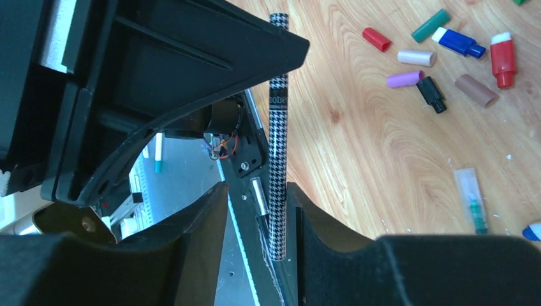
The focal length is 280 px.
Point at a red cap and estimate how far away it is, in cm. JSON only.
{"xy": [380, 41], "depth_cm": 27.5}
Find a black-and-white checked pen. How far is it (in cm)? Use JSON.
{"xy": [279, 84], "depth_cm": 13.3}
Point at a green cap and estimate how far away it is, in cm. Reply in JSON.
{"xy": [440, 18], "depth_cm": 23.8}
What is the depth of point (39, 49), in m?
0.090
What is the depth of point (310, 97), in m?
0.350
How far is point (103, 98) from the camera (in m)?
0.107
